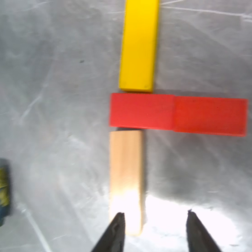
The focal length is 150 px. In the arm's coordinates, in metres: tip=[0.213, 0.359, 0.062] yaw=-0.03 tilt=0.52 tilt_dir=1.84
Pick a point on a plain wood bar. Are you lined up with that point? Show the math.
Plain wood bar: pixel (125, 174)
Going straight down, the gripper lands at: (158, 192)
Gap right in the image ≈ -0.030 m
Gap up in the image ≈ 0.017 m
Image right, in the arm's axes = (cos(yaw), sin(yaw)) = (cos(-0.03), sin(-0.03)) = (1.000, -0.030)
Image up, in the arm's axes = (-sin(yaw), cos(yaw)) = (0.030, 1.000)
Move = gap right · image right + gap up · image up = -0.030 · (1.000, -0.030) + 0.017 · (0.030, 1.000) = (-0.029, 0.018) m
Goal = tip + move = (0.213, 0.359) + (-0.029, 0.018) = (0.184, 0.377) m
Length of the move = √((-0.029)² + 0.018²) = 0.034 m
Lined up (within 0.02 m)? 0.034 ≥ 0.02, so no
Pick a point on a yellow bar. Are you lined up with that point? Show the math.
Yellow bar: pixel (139, 44)
Going straight down, the gripper lands at: (158, 192)
Gap right in the image ≈ -0.017 m
Gap up in the image ≈ 0.128 m
Image right, in the arm's axes = (cos(yaw), sin(yaw)) = (cos(-0.03), sin(-0.03)) = (1.000, -0.030)
Image up, in the arm's axes = (-sin(yaw), cos(yaw)) = (0.030, 1.000)
Move = gap right · image right + gap up · image up = -0.017 · (1.000, -0.030) + 0.128 · (0.030, 1.000) = (-0.013, 0.129) m
Goal = tip + move = (0.213, 0.359) + (-0.013, 0.129) = (0.200, 0.488) m
Length of the move = √((-0.013)² + 0.129²) = 0.130 m
Lined up (within 0.02 m)? 0.130 ≥ 0.02, so no
